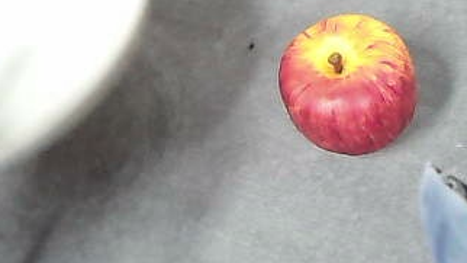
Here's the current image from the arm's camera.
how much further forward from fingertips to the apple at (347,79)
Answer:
183 millimeters
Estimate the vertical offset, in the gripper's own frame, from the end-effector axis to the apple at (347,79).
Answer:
down 57 millimeters
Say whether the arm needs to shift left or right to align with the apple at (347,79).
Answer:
right
